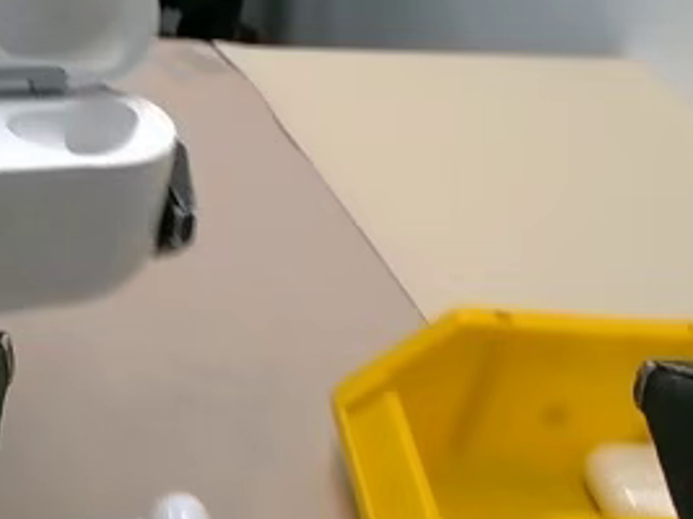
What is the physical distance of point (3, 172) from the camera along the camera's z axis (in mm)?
144

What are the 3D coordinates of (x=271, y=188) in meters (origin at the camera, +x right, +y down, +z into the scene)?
(-0.044, -0.041, 0.595)

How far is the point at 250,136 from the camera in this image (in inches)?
25.54

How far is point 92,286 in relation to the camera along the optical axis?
0.161 m

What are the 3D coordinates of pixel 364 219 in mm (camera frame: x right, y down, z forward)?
(9, -22, 581)

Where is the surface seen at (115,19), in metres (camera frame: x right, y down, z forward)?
(-0.037, -0.038, 0.162)

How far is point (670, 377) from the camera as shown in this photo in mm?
100

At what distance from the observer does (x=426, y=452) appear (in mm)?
416

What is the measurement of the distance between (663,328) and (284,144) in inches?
11.77

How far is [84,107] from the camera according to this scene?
0.158 metres

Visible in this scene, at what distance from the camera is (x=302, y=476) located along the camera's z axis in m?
0.394

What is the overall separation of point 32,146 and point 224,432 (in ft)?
0.877

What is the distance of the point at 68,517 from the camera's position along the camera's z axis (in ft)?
1.130

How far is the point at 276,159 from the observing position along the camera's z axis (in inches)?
24.72
